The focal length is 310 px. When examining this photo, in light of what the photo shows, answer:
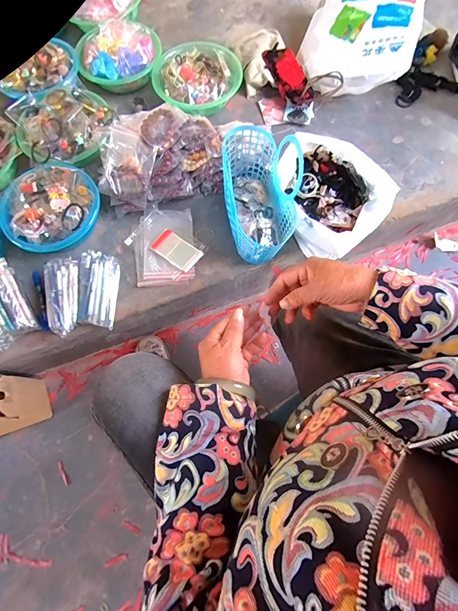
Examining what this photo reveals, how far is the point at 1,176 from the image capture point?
78.7 cm

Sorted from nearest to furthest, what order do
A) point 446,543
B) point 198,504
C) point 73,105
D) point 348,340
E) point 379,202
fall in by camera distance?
point 446,543, point 198,504, point 348,340, point 379,202, point 73,105

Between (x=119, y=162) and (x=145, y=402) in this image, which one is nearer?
(x=145, y=402)

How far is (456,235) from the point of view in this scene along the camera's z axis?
0.976m

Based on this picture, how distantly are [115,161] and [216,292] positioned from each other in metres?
0.390

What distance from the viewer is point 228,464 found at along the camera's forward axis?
31.7 centimetres

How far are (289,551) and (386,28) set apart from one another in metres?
1.124

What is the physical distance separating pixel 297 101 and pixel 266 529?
3.258ft

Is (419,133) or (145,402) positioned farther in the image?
(419,133)

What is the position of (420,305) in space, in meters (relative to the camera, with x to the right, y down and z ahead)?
(0.204, 0.000, 0.332)

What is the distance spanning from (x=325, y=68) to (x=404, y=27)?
0.667ft

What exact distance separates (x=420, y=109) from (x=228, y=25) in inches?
26.34

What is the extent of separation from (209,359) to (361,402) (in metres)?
0.176

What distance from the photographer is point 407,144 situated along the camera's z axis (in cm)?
86.6

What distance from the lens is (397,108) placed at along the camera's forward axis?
35.31 inches

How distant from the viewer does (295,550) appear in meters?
0.193

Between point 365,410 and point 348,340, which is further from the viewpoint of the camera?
point 348,340

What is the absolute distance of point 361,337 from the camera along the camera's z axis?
452mm

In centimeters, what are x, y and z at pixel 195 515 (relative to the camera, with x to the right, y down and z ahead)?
(-3.1, 19.8, 29.3)

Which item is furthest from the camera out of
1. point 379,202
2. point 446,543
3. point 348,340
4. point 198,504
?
point 379,202

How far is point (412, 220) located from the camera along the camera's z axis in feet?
2.668

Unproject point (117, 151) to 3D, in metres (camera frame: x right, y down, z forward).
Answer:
(-0.265, -0.363, 0.736)

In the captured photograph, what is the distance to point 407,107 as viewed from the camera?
89.4 centimetres
